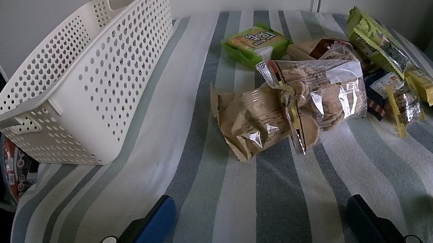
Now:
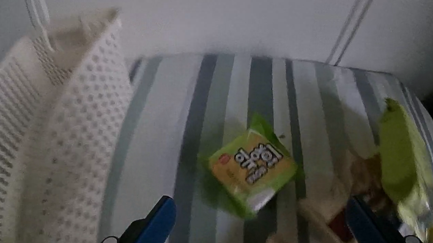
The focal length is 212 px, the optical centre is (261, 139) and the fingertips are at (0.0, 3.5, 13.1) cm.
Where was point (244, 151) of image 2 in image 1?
[251, 34]
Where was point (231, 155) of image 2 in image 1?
[242, 36]
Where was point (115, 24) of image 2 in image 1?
out of view
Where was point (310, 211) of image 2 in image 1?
[296, 49]
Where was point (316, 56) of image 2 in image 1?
[301, 7]
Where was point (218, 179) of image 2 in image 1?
[234, 45]
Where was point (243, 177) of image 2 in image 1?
[251, 43]
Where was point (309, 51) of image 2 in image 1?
[294, 3]
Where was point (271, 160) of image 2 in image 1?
[269, 37]
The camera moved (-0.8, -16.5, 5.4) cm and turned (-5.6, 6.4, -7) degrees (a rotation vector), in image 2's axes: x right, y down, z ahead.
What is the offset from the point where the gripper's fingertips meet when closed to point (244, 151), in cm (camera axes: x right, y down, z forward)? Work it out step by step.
Same point in image 1: (251, 34)
Lens distortion: too large to triangulate
Depth ≈ 18.1 cm
Right of the camera = (x - centre x) · depth / focal length = (244 - 261) · 18.1 / 212 = -1.5 cm
Down from the camera = (y - centre y) · depth / focal length = (151 - 139) · 18.1 / 212 = 1.0 cm
Offset = (right, down, depth) - fingertips = (-1.5, 1.0, 18.1) - (0.0, 3.5, 13.1) = (-1.5, -2.5, 5.0) cm
Between the fingers? no
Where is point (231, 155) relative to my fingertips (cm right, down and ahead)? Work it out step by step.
Same point in image 1: (242, 36)
Lens distortion: too large to triangulate
Depth ≈ 17.7 cm
Right of the camera = (x - centre x) · depth / focal length = (231 - 261) · 17.7 / 212 = -2.5 cm
Down from the camera = (y - centre y) · depth / focal length = (155 - 139) · 17.7 / 212 = 1.3 cm
Offset = (right, down, depth) - fingertips = (-2.5, 1.3, 17.7) - (0.0, 3.5, 13.1) = (-2.5, -2.2, 4.6) cm
Between the fingers? no
